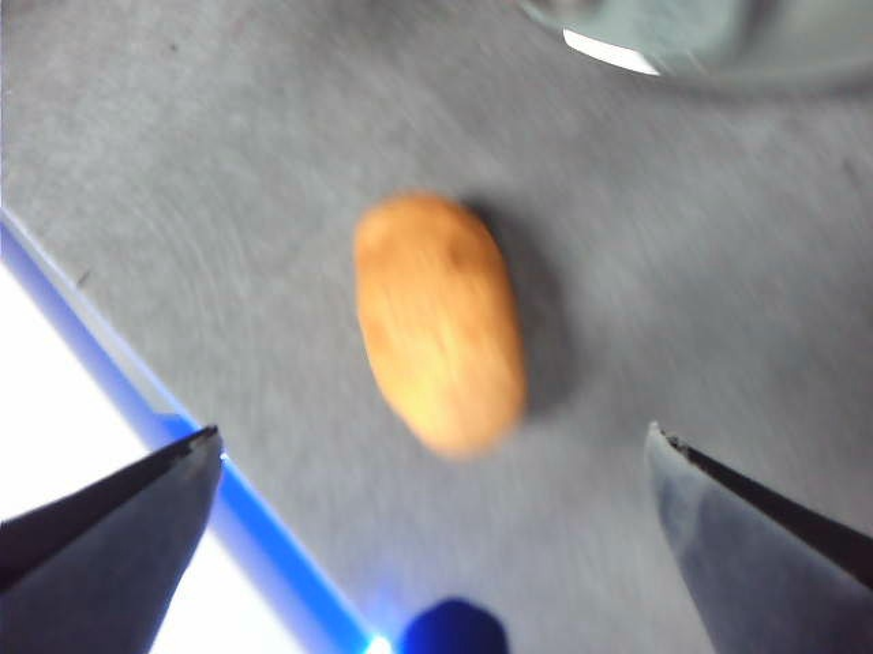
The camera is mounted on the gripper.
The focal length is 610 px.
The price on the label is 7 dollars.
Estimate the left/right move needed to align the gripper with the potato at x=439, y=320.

Around 0.2 cm left.

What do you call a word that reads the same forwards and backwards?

A word that reads the same in both directions is called a palindrome.

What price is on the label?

7 dollars

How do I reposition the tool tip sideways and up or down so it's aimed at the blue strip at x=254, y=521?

The move is 8.5 cm left and 10.7 cm down.

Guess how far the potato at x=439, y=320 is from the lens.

About 20.5 cm.

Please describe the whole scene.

A slightly blurry view looks down at a grey surface with an orange-brown, potato-like object in the middle. Two dark gripper fingers reach in from the lower corners, and a bright white area with a blue edge fills the lower left. Part of a pale green object shows at the top right.

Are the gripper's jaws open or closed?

Open

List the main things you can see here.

An orange-brown oblong object, two dark gripper fingers, a bright white area with a blue edge, a dark rounded object, part of a pale green object, a grey surface

